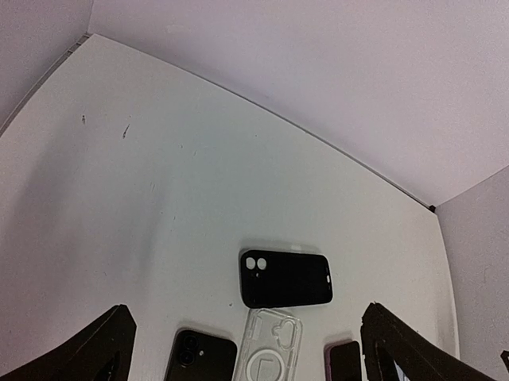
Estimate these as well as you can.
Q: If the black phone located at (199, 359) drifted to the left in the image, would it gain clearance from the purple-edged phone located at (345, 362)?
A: yes
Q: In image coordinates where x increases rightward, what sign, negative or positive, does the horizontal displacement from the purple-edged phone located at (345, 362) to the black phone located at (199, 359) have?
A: negative
